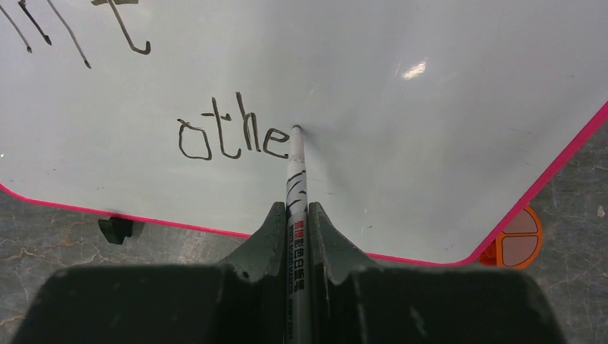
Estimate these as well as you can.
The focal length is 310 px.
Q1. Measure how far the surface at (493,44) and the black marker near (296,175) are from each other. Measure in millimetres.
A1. roughly 101 millimetres

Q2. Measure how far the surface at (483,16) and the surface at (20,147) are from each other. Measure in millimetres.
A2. roughly 308 millimetres

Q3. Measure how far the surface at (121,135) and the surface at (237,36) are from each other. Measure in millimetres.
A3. roughly 116 millimetres

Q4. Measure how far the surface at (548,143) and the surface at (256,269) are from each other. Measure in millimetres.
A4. roughly 168 millimetres

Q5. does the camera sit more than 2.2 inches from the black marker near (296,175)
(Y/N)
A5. Y.

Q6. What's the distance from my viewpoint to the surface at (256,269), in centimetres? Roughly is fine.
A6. The depth is 7 centimetres.

